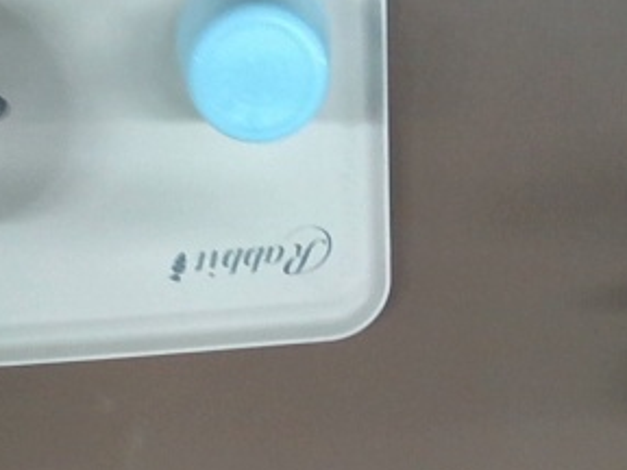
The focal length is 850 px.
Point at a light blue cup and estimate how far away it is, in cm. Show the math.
Position in the image: (255, 27)
Edge pixels: (180, 57), (328, 48)
Apparent size = √((328 - 180)² + (57 - 48)²) = 148 px
Real size ≈ 5.9 cm
Depth = focal length × real size / apparent size = 850 × 5.9 / 148 = 33.9 cm
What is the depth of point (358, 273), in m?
0.46
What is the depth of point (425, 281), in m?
0.46
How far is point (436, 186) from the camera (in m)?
0.44
